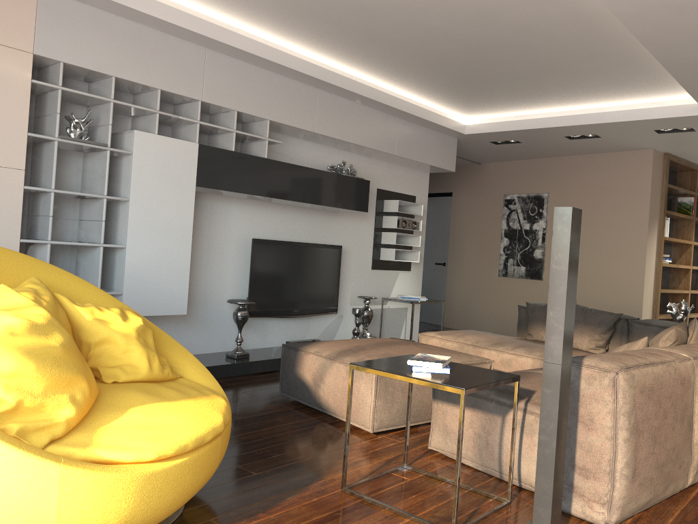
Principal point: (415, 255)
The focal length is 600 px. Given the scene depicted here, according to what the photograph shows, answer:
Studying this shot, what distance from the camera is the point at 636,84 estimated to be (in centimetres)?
526

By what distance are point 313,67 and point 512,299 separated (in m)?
4.54

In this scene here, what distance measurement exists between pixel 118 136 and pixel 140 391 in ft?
8.45

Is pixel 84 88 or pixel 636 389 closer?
pixel 636 389

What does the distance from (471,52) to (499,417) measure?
3.03 m

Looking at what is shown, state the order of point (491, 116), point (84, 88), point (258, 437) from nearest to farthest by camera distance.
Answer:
point (258, 437), point (84, 88), point (491, 116)

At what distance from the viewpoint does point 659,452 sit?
2568mm

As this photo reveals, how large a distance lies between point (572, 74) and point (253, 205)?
3.01 m

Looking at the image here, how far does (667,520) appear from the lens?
2.56 meters

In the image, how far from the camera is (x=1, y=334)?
5.90ft

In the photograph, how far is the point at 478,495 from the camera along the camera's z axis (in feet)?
8.83

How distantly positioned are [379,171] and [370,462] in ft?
13.7

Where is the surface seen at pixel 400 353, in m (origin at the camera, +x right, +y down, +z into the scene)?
(-0.09, 0.62, 3.84)

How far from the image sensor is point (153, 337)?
270 centimetres

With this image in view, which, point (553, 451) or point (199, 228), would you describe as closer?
point (553, 451)

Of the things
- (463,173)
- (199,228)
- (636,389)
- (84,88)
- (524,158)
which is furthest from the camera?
(463,173)

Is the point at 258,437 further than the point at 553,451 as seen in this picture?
Yes

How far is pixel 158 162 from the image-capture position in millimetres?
4241

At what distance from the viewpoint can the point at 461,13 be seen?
400 cm

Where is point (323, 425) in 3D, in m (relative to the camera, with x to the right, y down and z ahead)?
(-0.55, 1.01, 3.60)

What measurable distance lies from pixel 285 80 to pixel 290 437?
122 inches

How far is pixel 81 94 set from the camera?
3822 millimetres

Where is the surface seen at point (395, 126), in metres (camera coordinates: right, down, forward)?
(-0.20, -1.35, 6.27)
